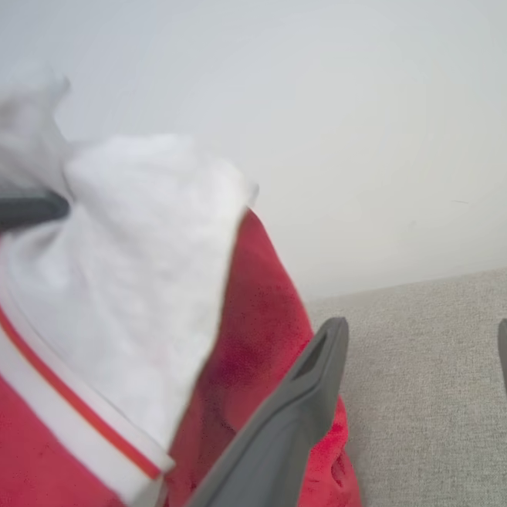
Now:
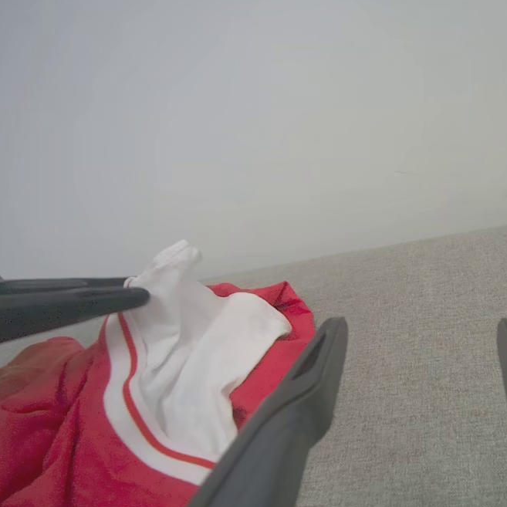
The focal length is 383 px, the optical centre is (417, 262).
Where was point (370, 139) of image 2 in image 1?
[428, 170]
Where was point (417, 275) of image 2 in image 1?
[490, 313]
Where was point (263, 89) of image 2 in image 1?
[327, 125]
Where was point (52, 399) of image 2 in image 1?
moved
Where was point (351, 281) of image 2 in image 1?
[420, 316]
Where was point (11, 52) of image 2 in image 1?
[100, 95]
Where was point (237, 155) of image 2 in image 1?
[301, 188]
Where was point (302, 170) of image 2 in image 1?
[361, 201]
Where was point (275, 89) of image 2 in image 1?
[338, 125]
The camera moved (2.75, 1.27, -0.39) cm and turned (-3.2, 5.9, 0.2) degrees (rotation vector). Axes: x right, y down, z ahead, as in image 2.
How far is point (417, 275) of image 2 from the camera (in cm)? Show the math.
Same point in image 1: (490, 313)
Lens distortion: small
Corrected for the turn = (490, 313) rotated by (3.2, -5.9, -0.2) degrees = (450, 291)
Parallax in x = 450 − 417 = 33 px
Pixels from centre = 450 − 417 = 33 px
Depth = (focal length × move right − pixels from centre × move ahead) ÷ parallax = (383 × 2.75 − 33 × (-0.39)) ÷ 33 = (1053.25 − (-12.87)) ÷ 33 = 1066.12 ÷ 33 = 32.3 cm
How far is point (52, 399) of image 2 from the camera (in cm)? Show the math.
Same point in image 1: it moved, so can't triangulate
Depth ≈ 20.0 cm
